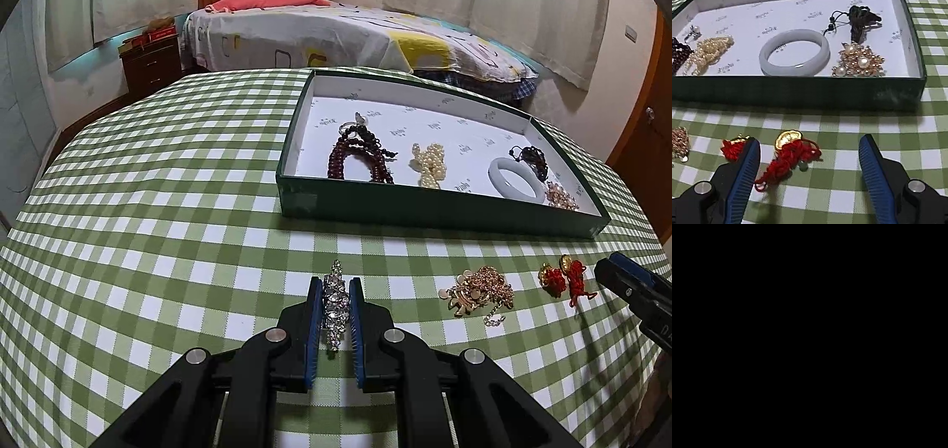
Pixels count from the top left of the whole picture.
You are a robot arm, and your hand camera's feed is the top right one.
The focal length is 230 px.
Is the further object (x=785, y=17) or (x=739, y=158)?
(x=785, y=17)

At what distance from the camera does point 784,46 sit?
239 millimetres

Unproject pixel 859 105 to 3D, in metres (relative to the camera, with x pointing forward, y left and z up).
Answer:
(0.167, -0.036, 0.005)

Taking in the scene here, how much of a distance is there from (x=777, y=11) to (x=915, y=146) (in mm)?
247

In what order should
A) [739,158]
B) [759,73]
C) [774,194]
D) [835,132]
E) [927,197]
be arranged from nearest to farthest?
[927,197] < [739,158] < [774,194] < [835,132] < [759,73]

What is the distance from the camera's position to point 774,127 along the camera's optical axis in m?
0.177

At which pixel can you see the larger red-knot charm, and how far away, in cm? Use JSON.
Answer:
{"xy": [790, 155], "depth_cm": 15.1}

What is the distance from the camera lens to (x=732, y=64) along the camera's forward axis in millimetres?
235

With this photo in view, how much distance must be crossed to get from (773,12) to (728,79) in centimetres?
17.0

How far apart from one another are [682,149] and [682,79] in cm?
6.1

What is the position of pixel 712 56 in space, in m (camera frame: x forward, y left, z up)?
(0.238, 0.109, 0.061)

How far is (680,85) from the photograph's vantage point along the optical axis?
188mm

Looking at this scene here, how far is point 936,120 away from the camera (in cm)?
15.5

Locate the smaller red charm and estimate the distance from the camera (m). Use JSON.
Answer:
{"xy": [732, 149], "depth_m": 0.156}

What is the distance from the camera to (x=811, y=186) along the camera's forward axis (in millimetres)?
143

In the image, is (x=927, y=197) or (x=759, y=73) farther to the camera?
(x=759, y=73)

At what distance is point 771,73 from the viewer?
8.11 inches

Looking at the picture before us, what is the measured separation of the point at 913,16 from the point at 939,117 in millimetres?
150

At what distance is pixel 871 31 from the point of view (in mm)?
232
